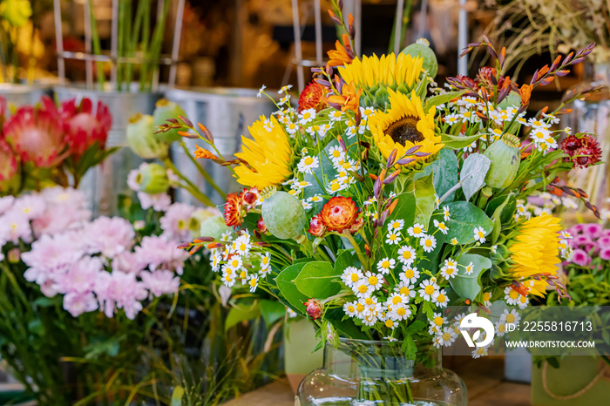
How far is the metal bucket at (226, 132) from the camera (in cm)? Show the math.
Edges: (218, 87), (218, 204)
Real size ~ 16.9 cm
Apparent size = 204 - 87 = 117 px
Focal length ~ 1450 px
Depth = focal length * real size / apparent size = 1450 * 16.9 / 117 = 209.4 cm
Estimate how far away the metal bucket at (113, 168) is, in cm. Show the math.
Edges: (107, 90), (107, 215)
Real size ~ 19.2 cm
Apparent size = 215 - 90 = 125 px
Depth = focal length * real size / apparent size = 1450 * 19.2 / 125 = 222.7 cm
